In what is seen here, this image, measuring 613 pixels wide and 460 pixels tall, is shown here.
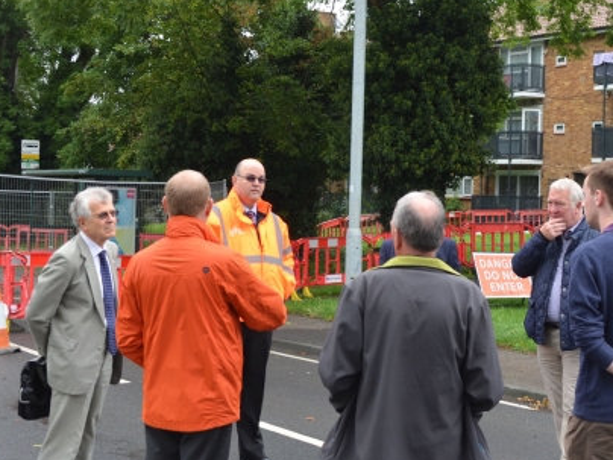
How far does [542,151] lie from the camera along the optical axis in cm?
4294

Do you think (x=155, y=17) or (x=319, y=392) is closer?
(x=319, y=392)

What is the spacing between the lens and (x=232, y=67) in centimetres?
2258

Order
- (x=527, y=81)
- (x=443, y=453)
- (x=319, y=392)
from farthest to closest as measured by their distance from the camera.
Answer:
(x=527, y=81)
(x=319, y=392)
(x=443, y=453)

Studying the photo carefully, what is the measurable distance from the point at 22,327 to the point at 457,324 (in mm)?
11830

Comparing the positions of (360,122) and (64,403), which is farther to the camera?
(360,122)

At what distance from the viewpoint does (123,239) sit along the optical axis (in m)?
19.5

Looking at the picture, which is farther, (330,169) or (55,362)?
(330,169)

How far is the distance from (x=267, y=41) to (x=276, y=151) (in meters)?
2.51

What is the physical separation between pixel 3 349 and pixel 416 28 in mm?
9060

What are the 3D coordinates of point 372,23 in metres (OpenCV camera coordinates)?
(1.16, -3.62, 17.90)

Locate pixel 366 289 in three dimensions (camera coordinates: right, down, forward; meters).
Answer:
(0.22, 0.22, 3.77)

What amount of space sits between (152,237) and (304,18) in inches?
297

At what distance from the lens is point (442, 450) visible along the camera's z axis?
3.70m

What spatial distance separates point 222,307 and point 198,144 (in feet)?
63.1

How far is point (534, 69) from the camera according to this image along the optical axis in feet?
141

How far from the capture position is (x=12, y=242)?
21029 mm

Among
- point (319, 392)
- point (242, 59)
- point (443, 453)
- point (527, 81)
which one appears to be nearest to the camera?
point (443, 453)

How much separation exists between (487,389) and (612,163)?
1.19 meters

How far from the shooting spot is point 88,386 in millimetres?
5546

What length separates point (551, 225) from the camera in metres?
5.79

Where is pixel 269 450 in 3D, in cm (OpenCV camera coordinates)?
(-28, 165, 773)

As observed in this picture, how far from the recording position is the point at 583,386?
4151mm
